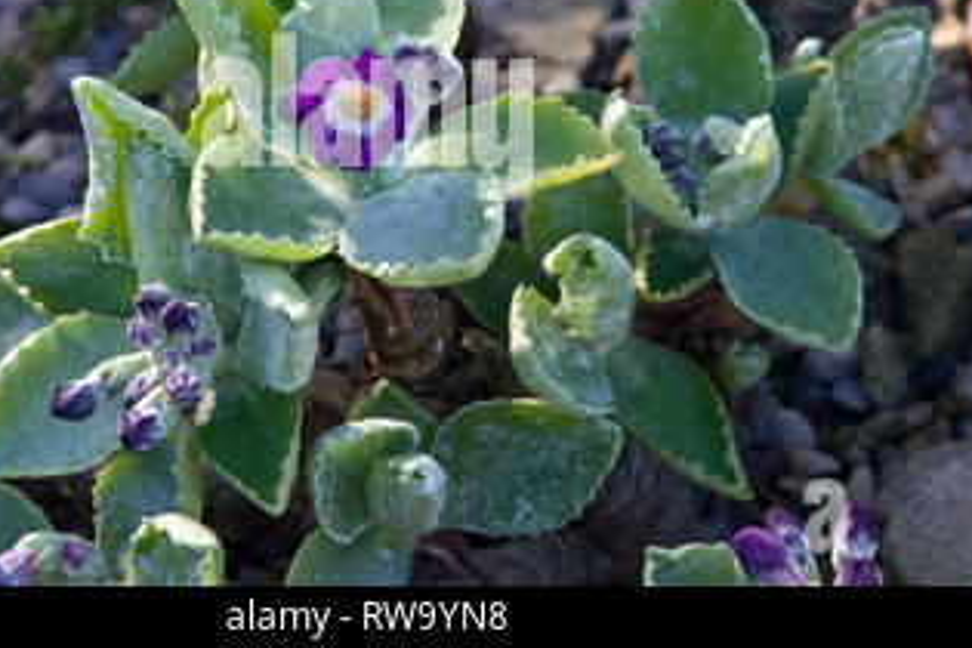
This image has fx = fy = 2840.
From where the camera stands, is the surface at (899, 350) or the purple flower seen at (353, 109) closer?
the purple flower seen at (353, 109)
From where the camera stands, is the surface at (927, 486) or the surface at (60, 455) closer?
the surface at (60, 455)
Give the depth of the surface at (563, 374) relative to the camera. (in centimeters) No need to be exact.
about 53 centimeters
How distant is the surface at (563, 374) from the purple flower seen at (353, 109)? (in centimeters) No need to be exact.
about 7 centimeters
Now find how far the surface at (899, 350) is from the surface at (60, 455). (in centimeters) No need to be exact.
about 21 centimeters
